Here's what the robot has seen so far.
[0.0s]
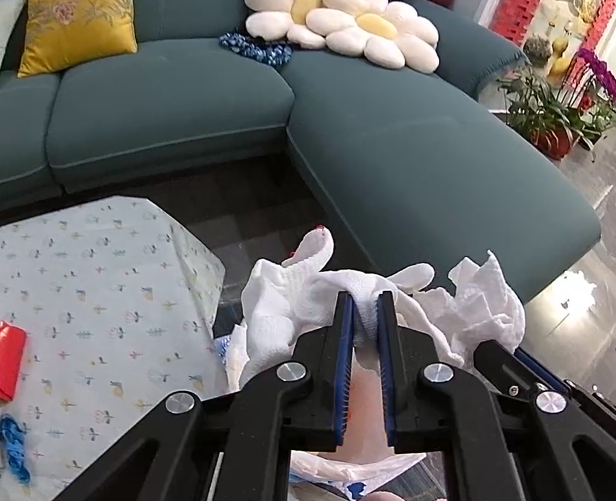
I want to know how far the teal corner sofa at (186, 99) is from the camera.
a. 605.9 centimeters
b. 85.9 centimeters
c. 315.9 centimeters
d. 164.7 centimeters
b
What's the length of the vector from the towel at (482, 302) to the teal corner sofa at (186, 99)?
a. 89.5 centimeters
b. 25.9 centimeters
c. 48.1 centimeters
a
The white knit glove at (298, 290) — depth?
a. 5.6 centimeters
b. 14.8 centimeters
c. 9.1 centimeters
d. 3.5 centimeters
b
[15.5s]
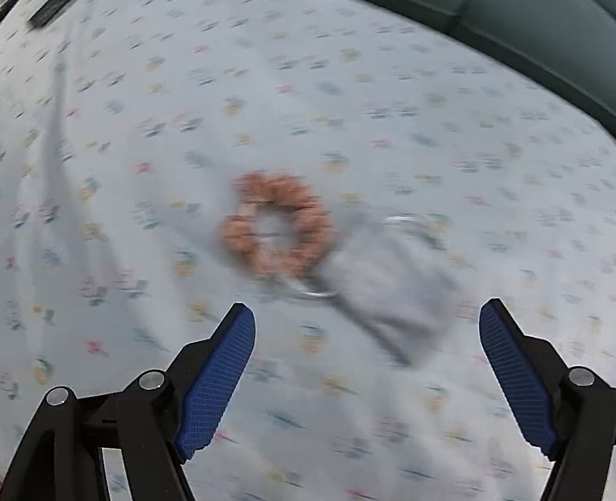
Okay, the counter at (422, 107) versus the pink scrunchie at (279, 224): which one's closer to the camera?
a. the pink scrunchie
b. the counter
a
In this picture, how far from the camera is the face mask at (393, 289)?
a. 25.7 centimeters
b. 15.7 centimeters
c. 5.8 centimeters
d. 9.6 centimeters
a
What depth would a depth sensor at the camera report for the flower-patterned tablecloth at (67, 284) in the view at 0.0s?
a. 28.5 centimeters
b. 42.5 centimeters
b
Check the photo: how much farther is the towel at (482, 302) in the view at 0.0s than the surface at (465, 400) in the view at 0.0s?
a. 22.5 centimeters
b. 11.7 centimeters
b
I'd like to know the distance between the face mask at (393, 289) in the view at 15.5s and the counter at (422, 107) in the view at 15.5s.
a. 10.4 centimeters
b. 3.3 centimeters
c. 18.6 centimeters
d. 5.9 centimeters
c
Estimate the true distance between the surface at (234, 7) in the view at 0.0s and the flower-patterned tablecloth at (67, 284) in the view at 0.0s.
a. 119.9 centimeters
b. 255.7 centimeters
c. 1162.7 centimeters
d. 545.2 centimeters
a
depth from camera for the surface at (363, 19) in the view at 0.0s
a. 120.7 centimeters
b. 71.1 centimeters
a
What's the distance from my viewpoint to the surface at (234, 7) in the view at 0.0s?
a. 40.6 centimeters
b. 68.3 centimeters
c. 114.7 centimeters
c
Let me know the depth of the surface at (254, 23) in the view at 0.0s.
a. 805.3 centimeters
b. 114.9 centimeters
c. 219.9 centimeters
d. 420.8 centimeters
b
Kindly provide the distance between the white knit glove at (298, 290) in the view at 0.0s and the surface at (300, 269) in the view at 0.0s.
0.9 centimeters
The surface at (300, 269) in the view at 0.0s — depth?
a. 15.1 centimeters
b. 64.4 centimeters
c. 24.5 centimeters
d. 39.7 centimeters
a
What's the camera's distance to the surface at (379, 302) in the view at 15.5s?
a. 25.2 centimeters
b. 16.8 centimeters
a
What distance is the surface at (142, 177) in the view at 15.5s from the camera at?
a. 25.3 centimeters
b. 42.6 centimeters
a
